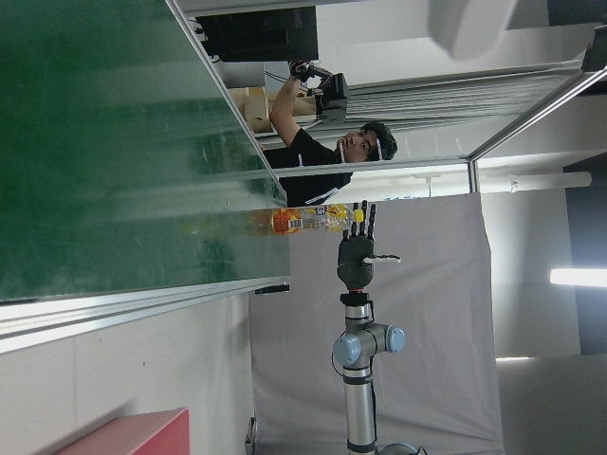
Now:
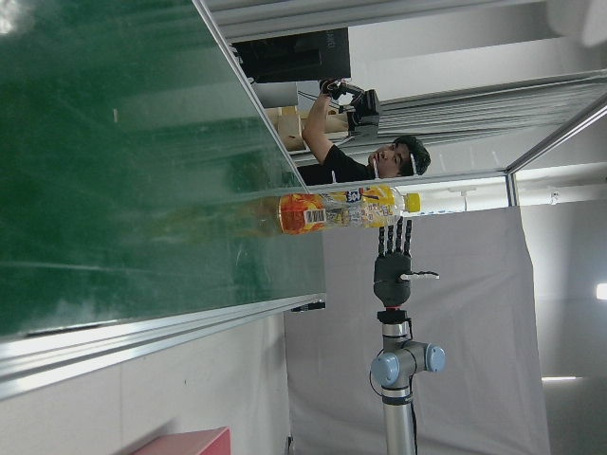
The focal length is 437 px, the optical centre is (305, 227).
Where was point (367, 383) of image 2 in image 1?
[329, 364]
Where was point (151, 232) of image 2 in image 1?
[104, 213]
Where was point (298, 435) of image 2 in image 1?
[261, 416]
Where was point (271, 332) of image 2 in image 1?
[235, 315]
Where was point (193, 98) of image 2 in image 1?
[152, 75]
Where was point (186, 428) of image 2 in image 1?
[144, 410]
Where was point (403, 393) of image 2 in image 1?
[364, 373]
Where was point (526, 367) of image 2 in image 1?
[481, 347]
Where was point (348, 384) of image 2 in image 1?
[311, 365]
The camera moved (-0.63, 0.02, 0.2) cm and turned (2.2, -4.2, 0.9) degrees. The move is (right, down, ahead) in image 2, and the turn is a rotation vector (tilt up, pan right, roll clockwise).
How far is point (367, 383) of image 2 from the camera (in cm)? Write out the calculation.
Match in image 1: (329, 364)
Lens distortion: small
Without the rotation = (329, 364) rotated by (-2.2, 4.2, -0.9) degrees = (364, 383)
Disparity in x = 364 − 367 = -3 px, too small to triangulate
Depth by eye ≈ 165.8 cm
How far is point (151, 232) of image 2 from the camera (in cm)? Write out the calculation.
Match in image 1: (104, 213)
Lens distortion: small
Without the rotation = (104, 213) rotated by (-2.2, 4.2, -0.9) degrees = (142, 233)
Disparity in x = 142 − 151 = -9 px, too small to triangulate
Depth by eye ≈ 27.2 cm
